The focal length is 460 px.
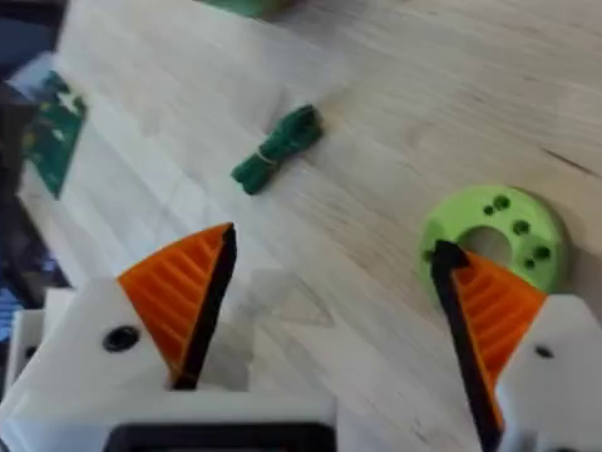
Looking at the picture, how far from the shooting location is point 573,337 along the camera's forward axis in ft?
0.53

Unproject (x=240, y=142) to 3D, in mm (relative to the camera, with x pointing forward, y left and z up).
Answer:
(457, 60, 83)

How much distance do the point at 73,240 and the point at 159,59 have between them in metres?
0.32

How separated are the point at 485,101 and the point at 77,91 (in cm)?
64.7

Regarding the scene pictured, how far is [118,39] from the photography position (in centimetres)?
64.3

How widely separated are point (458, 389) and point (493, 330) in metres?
0.15

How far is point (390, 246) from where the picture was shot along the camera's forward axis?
1.109 ft

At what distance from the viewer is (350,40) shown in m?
0.37

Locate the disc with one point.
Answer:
(497,239)

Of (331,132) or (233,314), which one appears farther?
(233,314)

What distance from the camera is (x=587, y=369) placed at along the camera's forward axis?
152mm

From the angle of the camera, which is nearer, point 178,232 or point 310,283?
point 310,283

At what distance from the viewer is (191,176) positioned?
1.673 ft

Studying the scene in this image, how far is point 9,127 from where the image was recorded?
1038 millimetres

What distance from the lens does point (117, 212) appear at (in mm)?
619

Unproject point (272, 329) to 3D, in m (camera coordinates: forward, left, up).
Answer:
(0.420, 0.025, -0.094)

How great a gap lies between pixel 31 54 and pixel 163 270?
4.854 feet
